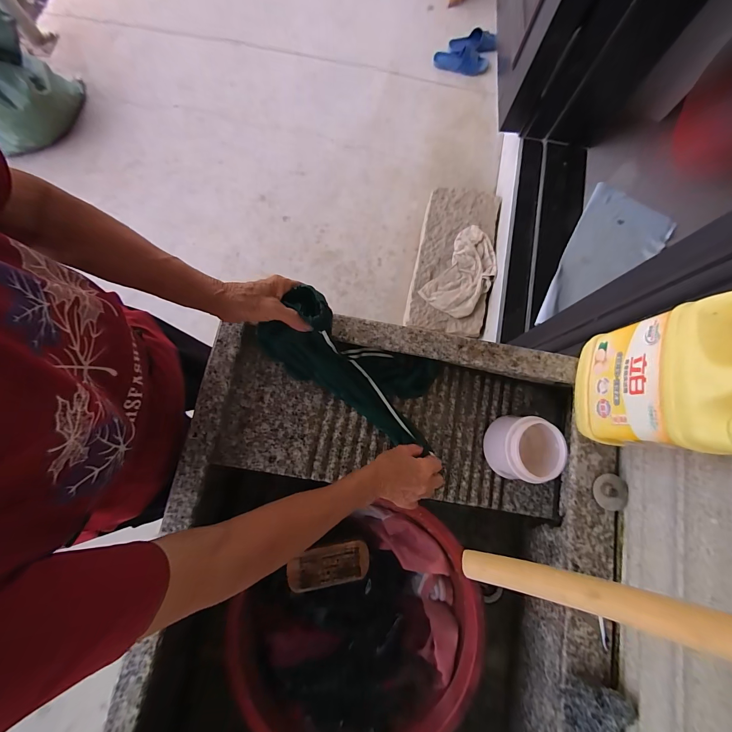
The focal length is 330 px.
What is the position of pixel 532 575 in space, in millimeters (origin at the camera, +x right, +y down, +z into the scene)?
(127, 159, 250)

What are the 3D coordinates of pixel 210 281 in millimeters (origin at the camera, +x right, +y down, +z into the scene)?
(-176, -96, 372)

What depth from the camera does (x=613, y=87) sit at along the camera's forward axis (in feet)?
3.692

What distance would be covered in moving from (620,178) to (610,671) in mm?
1365

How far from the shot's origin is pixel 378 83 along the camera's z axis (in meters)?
1.514

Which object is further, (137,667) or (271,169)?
(271,169)

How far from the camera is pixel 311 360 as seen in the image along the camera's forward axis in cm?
44.7

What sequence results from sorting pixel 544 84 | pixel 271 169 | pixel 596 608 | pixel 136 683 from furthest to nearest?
pixel 271 169 > pixel 544 84 > pixel 136 683 > pixel 596 608

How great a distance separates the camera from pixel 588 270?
1.050 meters

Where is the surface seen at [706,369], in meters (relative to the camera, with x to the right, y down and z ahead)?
(0.312, 0.003, 0.301)

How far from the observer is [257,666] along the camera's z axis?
484 mm

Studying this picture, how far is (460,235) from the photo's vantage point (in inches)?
48.09

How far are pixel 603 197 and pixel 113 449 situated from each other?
57.55 inches

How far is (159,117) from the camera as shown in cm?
147.3

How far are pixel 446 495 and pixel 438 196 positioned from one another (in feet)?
3.764

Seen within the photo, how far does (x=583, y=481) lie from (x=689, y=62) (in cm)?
142.3

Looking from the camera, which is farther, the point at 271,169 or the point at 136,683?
the point at 271,169

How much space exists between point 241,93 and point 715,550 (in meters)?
2.067

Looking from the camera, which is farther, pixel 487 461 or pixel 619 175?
pixel 619 175

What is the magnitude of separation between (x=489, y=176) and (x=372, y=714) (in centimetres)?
163.4

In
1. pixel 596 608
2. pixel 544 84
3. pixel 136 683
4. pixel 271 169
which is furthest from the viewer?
pixel 271 169

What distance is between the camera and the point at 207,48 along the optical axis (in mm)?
1507

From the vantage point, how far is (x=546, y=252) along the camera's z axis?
42.35 inches
